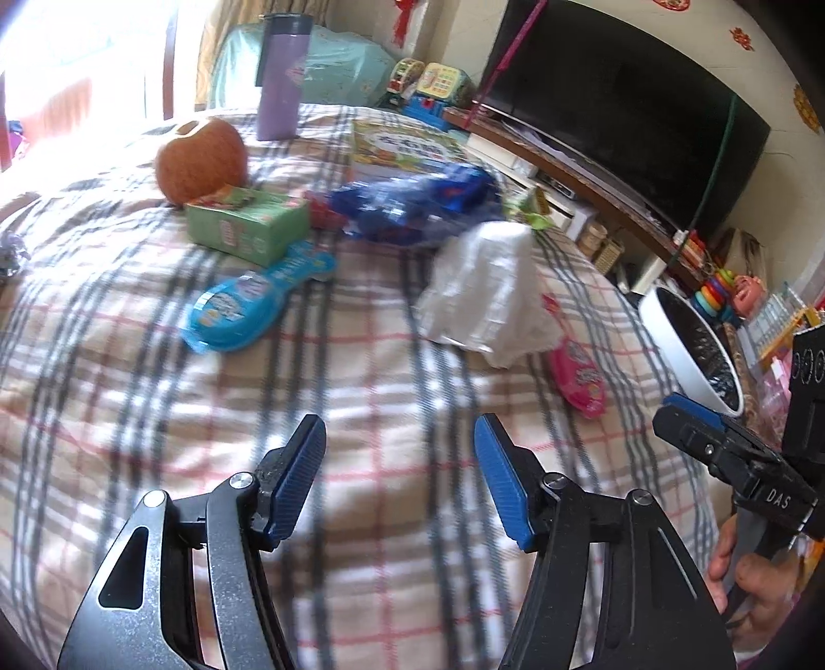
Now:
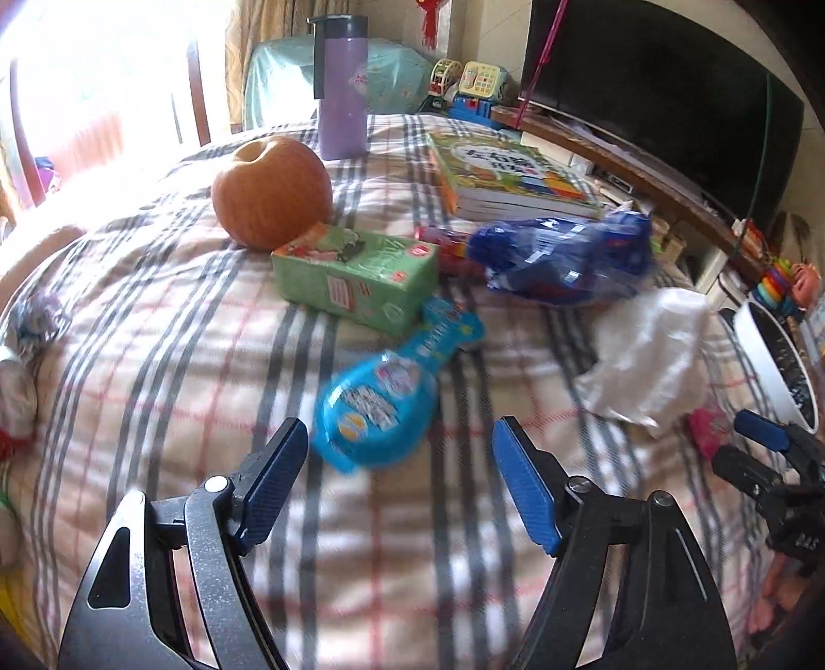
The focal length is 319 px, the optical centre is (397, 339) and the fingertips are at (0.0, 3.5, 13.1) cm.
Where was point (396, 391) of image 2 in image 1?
[246, 296]
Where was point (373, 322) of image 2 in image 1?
[249, 256]
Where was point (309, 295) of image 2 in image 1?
[208, 237]
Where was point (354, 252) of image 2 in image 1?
[245, 205]
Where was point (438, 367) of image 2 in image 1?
[288, 288]
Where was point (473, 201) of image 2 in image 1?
[366, 175]
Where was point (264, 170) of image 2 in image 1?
[192, 143]
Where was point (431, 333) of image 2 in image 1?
[288, 263]
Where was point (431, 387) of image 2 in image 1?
[277, 299]
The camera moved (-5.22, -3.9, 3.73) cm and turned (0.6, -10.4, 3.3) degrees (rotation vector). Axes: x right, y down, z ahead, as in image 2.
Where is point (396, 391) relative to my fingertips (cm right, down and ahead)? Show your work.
In image 1: (246, 296)
Lens distortion: too large to triangulate
Depth by eye ≈ 13.2 cm
Right of the camera = (x - centre x) · depth / focal length = (396 - 397) · 13.2 / 319 = 0.0 cm
Down from the camera = (y - centre y) · depth / focal length = (391 - 339) · 13.2 / 319 = 2.2 cm
From the fingertips = (right, down, depth) - fingertips = (0.0, 2.2, 13.2) - (0.0, 3.5, 13.1) = (0.0, -1.3, 0.1) cm
Between the fingers? maybe
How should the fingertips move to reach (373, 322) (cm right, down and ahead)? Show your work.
In image 1: (249, 256)
Lens distortion: too large to triangulate
Depth by eye ≈ 16.6 cm
Right of the camera = (x - centre x) · depth / focal length = (373 - 397) · 16.6 / 319 = -1.2 cm
Down from the camera = (y - centre y) · depth / focal length = (322 - 339) · 16.6 / 319 = -0.9 cm
From the fingertips = (right, down, depth) - fingertips = (-1.2, -0.9, 16.6) - (0.0, 3.5, 13.1) = (-1.2, -4.4, 3.5) cm
Between the fingers? no
